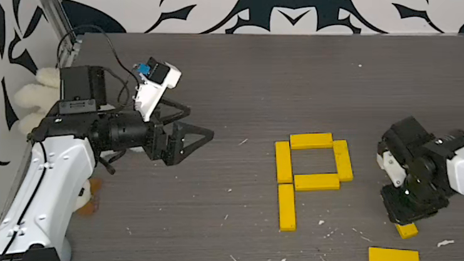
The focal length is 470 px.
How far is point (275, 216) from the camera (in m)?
0.919
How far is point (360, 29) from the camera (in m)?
1.267
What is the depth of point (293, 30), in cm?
125.7
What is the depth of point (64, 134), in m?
0.591
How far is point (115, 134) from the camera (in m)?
0.699
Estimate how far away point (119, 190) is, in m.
0.964
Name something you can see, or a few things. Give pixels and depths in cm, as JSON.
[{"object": "aluminium left frame post", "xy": [62, 32], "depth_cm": 123.3}]
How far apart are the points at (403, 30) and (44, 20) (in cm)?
91.8
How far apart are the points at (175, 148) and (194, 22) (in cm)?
58.1
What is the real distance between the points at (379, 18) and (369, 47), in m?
0.079
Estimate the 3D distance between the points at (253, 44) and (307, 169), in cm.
39.6
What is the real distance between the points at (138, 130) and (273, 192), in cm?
34.5
